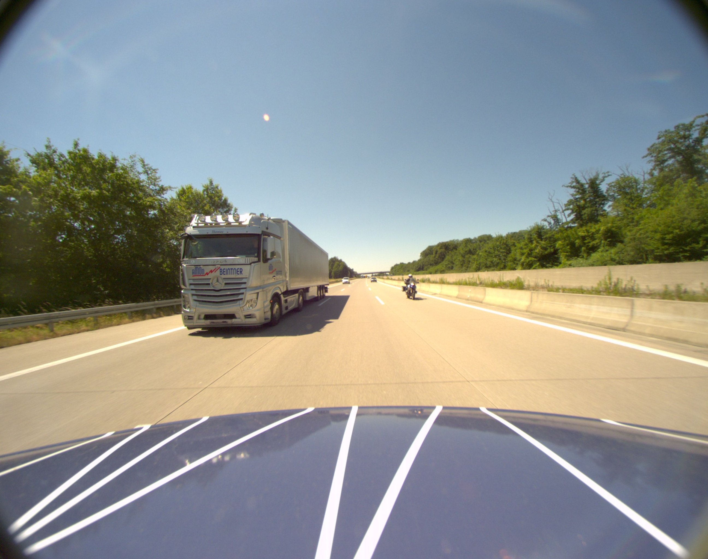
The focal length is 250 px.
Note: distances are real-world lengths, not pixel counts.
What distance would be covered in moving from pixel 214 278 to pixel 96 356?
311 cm

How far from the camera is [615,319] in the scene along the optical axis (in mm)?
6450

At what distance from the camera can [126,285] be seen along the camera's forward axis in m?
14.9

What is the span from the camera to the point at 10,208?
991 cm

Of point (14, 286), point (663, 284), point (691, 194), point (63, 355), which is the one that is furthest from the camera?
point (691, 194)

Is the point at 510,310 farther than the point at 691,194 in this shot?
No

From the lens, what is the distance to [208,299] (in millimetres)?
7277

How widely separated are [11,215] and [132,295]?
643 centimetres

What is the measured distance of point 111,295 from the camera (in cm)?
1378

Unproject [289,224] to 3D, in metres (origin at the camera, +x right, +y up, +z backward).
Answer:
(-2.71, 2.36, -10.19)

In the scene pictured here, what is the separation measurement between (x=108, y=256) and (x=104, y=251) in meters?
0.73

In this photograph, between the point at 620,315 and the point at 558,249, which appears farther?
the point at 558,249

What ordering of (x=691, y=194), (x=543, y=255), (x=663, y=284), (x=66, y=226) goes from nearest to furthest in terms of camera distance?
(x=663, y=284) → (x=66, y=226) → (x=691, y=194) → (x=543, y=255)

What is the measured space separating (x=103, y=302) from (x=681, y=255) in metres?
46.1

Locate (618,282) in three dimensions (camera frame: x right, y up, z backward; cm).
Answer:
(896, 0, -846)

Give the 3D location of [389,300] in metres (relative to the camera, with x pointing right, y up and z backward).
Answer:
(2.34, -1.28, -17.20)

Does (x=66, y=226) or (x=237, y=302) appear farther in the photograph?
(x=66, y=226)

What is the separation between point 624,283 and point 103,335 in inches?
695

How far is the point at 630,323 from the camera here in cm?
609

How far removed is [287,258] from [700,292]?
1232cm

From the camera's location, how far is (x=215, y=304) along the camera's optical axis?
287 inches

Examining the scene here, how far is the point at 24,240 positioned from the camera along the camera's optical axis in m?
10.3

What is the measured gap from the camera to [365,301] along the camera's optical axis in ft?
55.5
